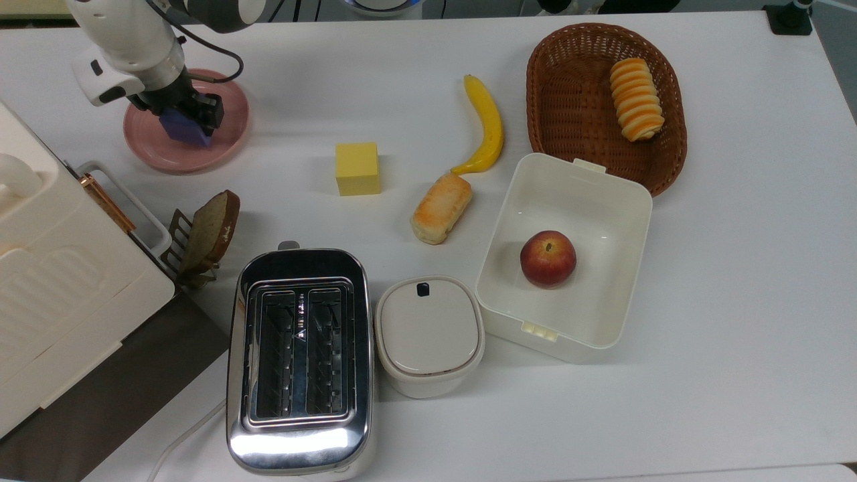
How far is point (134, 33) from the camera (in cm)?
65.1
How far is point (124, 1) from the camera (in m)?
0.61
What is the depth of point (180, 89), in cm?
79.2
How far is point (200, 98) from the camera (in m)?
0.84
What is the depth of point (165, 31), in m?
0.70
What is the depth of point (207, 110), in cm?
83.9
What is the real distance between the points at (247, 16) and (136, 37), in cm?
12.2
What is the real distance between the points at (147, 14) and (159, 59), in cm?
7.0
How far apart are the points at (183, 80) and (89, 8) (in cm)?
18.8
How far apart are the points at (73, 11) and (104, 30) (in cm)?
3.1
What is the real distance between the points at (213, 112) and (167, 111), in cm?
12.4
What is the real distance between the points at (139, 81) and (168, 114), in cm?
20.1
